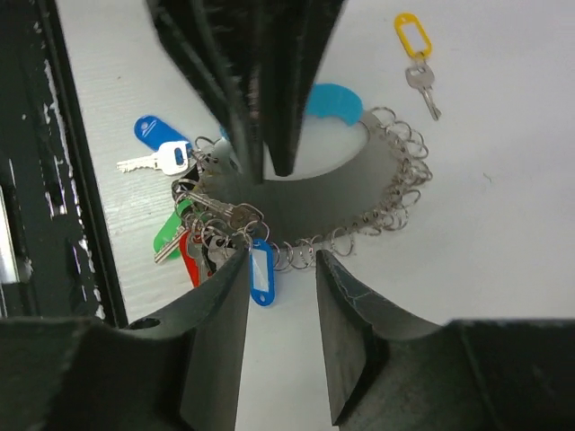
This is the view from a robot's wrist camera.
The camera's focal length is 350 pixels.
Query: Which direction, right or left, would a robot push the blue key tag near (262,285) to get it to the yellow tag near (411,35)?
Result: right
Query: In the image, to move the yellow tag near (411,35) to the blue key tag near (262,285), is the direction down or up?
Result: down
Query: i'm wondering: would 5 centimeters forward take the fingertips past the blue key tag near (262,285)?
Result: yes
